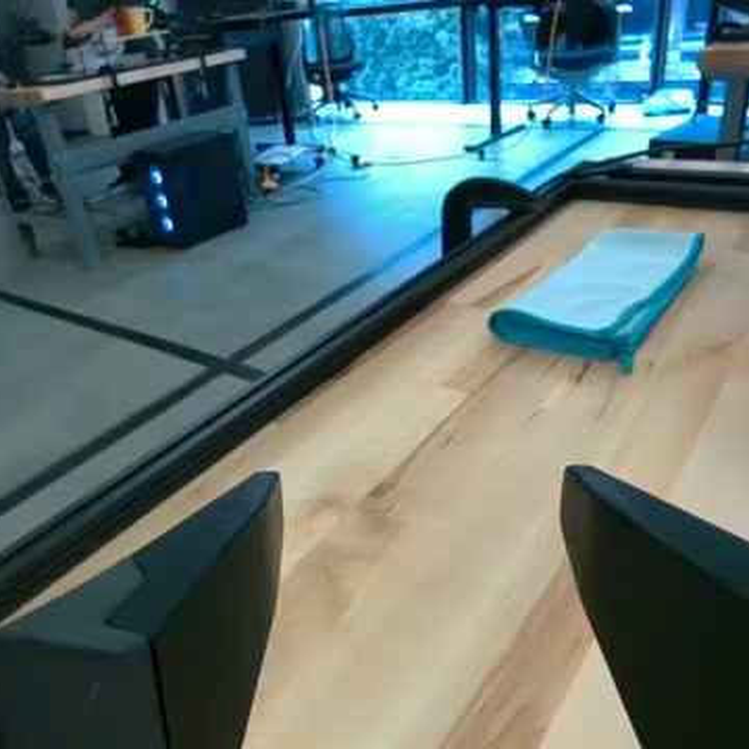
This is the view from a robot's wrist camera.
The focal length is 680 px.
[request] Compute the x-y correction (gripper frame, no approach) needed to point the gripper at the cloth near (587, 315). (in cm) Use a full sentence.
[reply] In gripper coordinates, pointing the fingers straight at the cloth near (587, 315) calls for a shift of 15.0 centimetres right and 6.1 centimetres down.
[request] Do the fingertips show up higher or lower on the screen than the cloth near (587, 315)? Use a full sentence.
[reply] The fingertips are lower in the camera image.
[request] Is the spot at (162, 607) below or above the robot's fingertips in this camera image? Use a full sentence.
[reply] The spot at (162, 607) appears below the robot's fingertips in the camera image.
